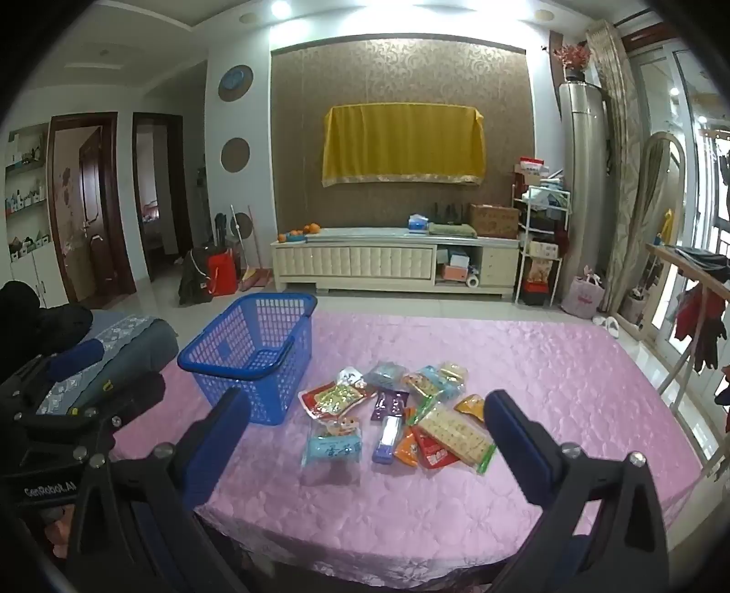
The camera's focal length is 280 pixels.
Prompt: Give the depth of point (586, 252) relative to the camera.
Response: 148.3 cm

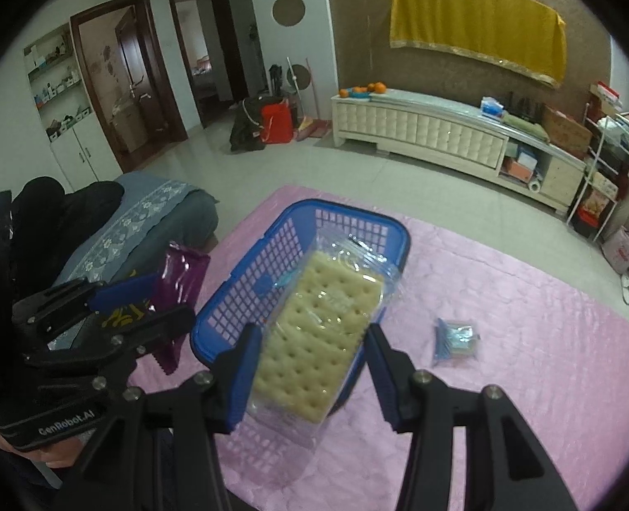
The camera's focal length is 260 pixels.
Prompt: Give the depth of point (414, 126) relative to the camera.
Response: 130.9 cm

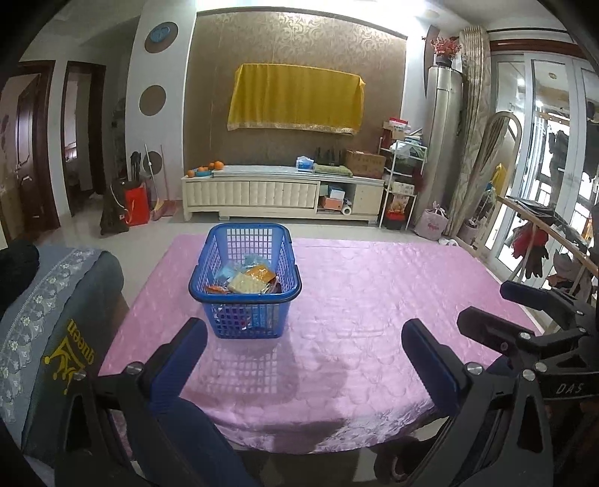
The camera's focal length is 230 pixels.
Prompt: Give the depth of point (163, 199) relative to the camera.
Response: 193.6 cm

